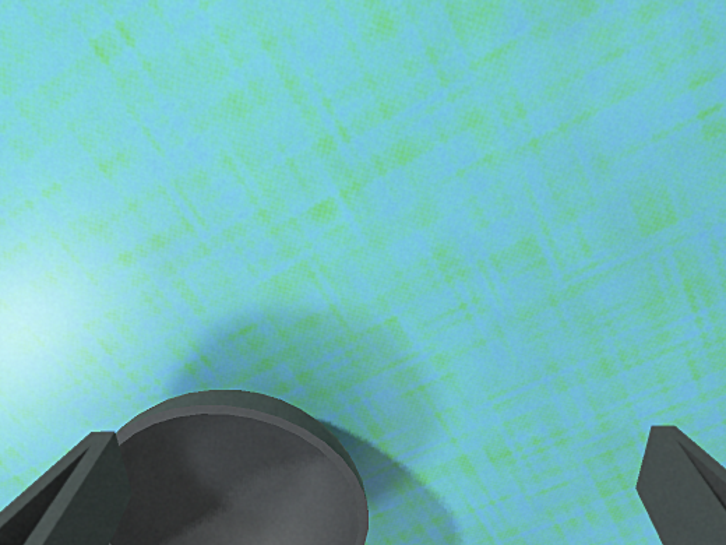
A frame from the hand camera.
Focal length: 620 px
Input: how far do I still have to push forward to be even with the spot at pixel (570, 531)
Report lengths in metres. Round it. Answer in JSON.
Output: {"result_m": 0.10}
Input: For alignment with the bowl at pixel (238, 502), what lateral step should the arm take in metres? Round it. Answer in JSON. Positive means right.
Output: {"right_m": -0.05}
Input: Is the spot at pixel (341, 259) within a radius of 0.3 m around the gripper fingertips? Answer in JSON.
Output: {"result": true}
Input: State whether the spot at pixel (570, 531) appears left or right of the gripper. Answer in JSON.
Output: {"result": "right"}
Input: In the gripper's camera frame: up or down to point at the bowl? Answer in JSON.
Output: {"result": "down"}
